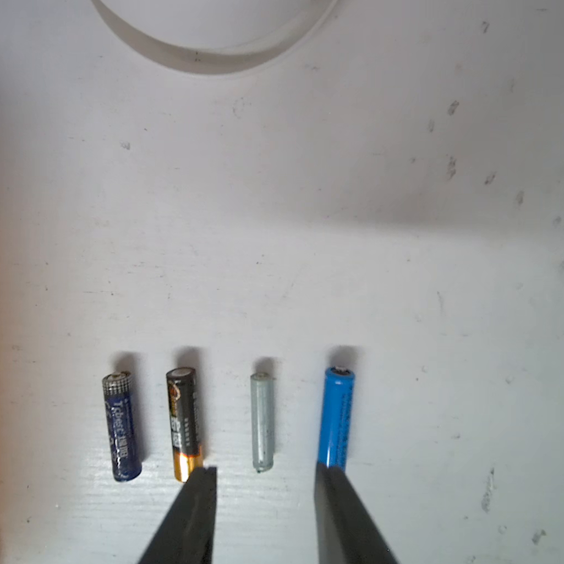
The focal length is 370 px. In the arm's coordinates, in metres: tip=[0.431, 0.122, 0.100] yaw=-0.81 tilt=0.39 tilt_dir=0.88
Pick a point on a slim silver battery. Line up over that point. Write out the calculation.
Slim silver battery: pixel (262, 385)
Spot straight below the gripper: (270, 374)
Error right in the image: about -0.003 m
Error up in the image: about -0.005 m
Image right, in the arm's axes = (cos(yaw), sin(yaw)) = (cos(-0.81), sin(-0.81)) = (0.689, -0.724)
Image up, in the arm's axes = (-sin(yaw), cos(yaw)) = (0.724, 0.689)
Move = error right * image right + error up * image up = -0.003 * (0.689, -0.724) + (-0.005) * (0.724, 0.689) = (-0.006, -0.001) m
Goal = tip + move = (0.431, 0.122) + (-0.006, -0.001) = (0.425, 0.121) m
Length of the move = sqrt((-0.006)^2 + (-0.001)^2) = 0.006 m
Lined up before moving (within 0.02 m)? 0.006 < 0.02, so yes
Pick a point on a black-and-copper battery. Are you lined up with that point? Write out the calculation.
Black-and-copper battery: pixel (181, 383)
Spot straight below the gripper: (270, 374)
Error right in the image: about -0.041 m
Error up in the image: about -0.002 m
Image right, in the arm's axes = (cos(yaw), sin(yaw)) = (cos(-0.81), sin(-0.81)) = (0.689, -0.724)
Image up, in the arm's axes = (-sin(yaw), cos(yaw)) = (0.724, 0.689)
Move = error right * image right + error up * image up = -0.041 * (0.689, -0.724) + (-0.002) * (0.724, 0.689) = (-0.030, 0.028) m
Goal = tip + move = (0.431, 0.122) + (-0.030, 0.028) = (0.401, 0.150) m
Length of the move = sqrt((-0.030)^2 + 0.028^2) = 0.041 m
Lined up (within 0.02 m)? 0.041 >= 0.02, so no
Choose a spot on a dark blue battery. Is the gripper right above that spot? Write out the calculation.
Dark blue battery: pixel (126, 466)
Spot straight below the gripper: (270, 374)
Error right in the image: about -0.069 m
Error up in the image: about -0.042 m
Image right, in the arm's axes = (cos(yaw), sin(yaw)) = (cos(-0.81), sin(-0.81)) = (0.689, -0.724)
Image up, in the arm's axes = (-sin(yaw), cos(yaw)) = (0.724, 0.689)
Move = error right * image right + error up * image up = -0.069 * (0.689, -0.724) + (-0.042) * (0.724, 0.689) = (-0.078, 0.021) m
Goal = tip + move = (0.431, 0.122) + (-0.078, 0.021) = (0.353, 0.143) m
Length of the move = sqrt((-0.078)^2 + 0.021^2) = 0.081 m
Lined up (within 0.02 m)? 0.081 >= 0.02, so no
